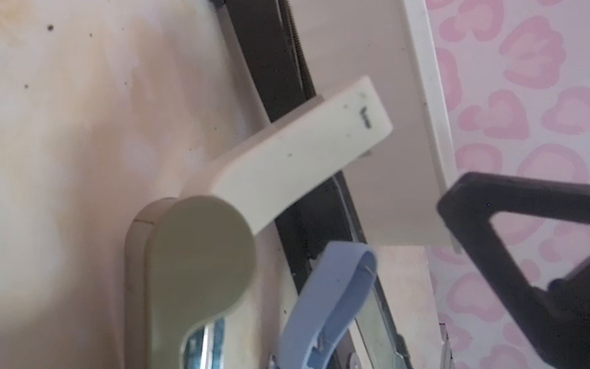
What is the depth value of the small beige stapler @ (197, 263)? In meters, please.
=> 0.090 m.
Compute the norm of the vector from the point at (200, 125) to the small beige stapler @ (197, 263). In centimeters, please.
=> 8.3 cm.
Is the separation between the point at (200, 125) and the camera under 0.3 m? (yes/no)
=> Yes.
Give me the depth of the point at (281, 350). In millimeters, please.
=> 179 mm.
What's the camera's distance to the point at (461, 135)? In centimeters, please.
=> 73.4 cm.
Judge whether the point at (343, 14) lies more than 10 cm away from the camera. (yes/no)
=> Yes.
